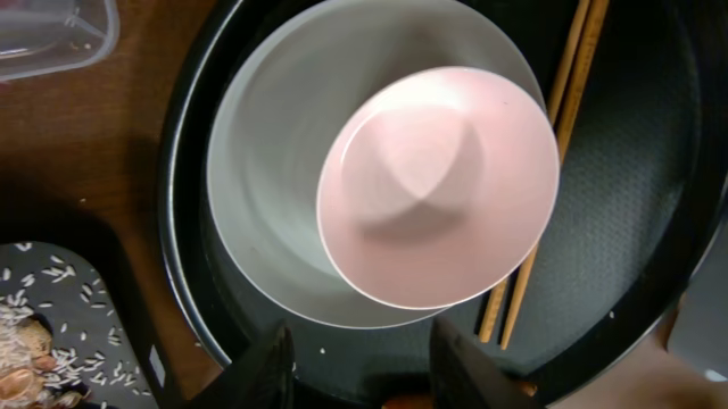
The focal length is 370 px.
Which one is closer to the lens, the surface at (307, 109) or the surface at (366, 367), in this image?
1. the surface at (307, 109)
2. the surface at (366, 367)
1

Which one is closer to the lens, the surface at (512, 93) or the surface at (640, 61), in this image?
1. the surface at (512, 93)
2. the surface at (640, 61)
1

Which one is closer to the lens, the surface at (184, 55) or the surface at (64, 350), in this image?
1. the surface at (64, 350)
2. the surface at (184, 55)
2

